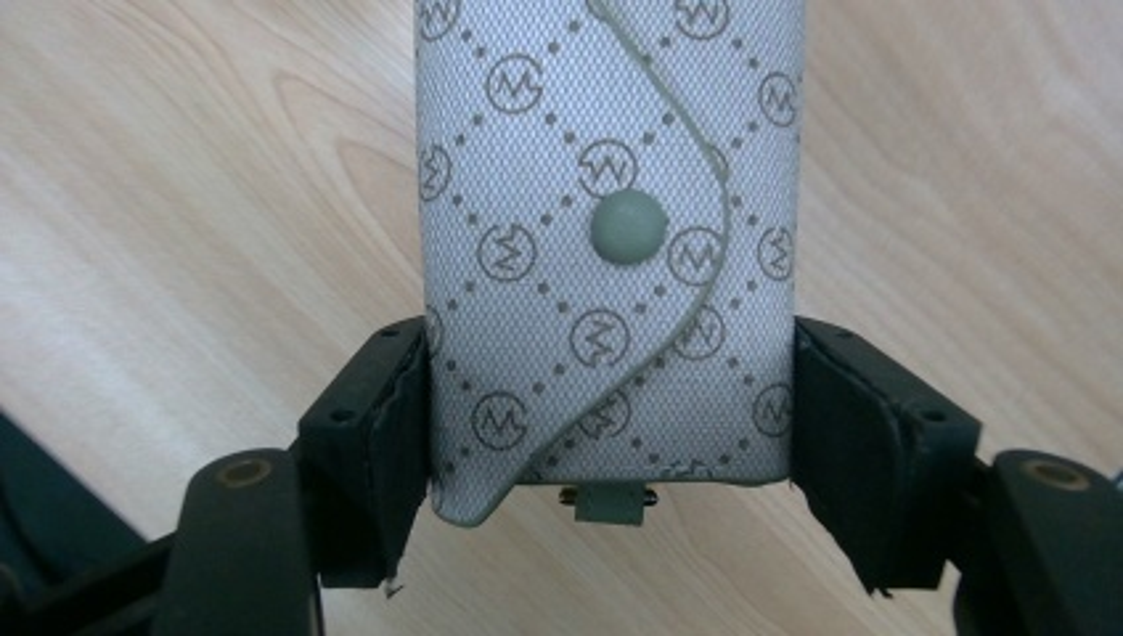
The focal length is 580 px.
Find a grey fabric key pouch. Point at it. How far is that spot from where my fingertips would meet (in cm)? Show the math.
Where the fingertips would meet: pixel (606, 351), depth ≈ 11.2 cm
Grey fabric key pouch: pixel (610, 239), depth ≈ 7.9 cm
Forward = object depth − fingertip depth = 7.9 − 11.2 = -3.3 cm
Right of the fingertips ≈ -0.2 cm
Down from the fingertips ≈ -1.7 cm
Distance = √(forward² + right² + down²) = √((-3.3)² + (-0.2)² + (-1.7)²) = 3.7 cm
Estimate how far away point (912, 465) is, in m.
0.066
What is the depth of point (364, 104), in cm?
18.2
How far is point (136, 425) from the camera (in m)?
0.181
